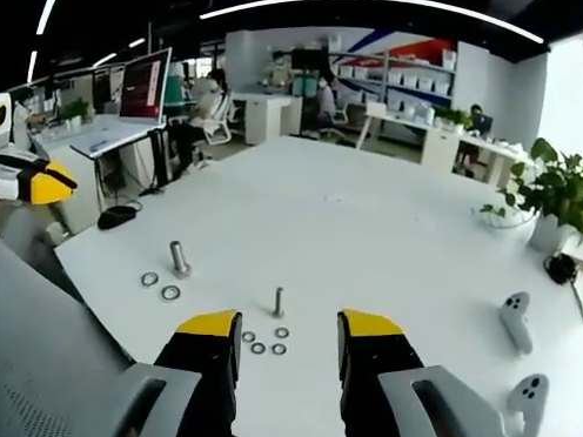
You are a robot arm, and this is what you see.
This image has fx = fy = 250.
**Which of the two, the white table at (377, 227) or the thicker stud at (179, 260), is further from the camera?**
the white table

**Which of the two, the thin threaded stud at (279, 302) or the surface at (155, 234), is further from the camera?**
the surface at (155, 234)

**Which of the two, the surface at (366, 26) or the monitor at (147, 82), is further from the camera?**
the surface at (366, 26)

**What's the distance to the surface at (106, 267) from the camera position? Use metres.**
0.375 metres

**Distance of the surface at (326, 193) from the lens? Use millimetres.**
702 millimetres

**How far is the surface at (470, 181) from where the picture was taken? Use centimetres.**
92.5 centimetres

